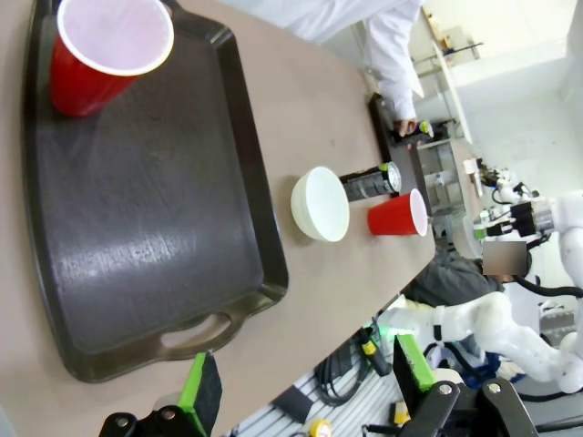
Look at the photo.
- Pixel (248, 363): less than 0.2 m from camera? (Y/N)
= N
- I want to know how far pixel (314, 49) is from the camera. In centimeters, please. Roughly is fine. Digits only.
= 62
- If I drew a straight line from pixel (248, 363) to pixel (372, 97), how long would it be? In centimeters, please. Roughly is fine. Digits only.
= 66
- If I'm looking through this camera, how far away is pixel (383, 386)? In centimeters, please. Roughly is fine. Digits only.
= 96
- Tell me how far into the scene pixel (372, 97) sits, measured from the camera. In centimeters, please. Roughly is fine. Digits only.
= 75
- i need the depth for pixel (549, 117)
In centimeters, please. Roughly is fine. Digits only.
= 282
